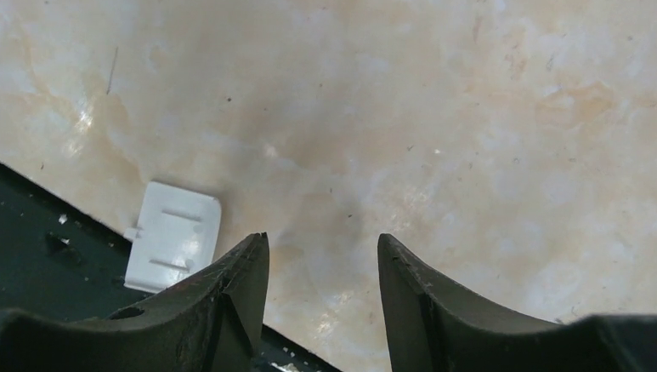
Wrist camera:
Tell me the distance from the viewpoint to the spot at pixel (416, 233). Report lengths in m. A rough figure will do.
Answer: About 0.18 m
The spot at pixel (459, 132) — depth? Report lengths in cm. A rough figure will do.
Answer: About 17 cm
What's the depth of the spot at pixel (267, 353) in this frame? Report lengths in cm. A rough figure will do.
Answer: About 18 cm
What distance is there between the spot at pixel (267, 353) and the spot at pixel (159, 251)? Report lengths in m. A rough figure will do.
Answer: About 0.07 m
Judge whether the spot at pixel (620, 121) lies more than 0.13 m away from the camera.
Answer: Yes
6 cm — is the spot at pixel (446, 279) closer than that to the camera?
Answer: No
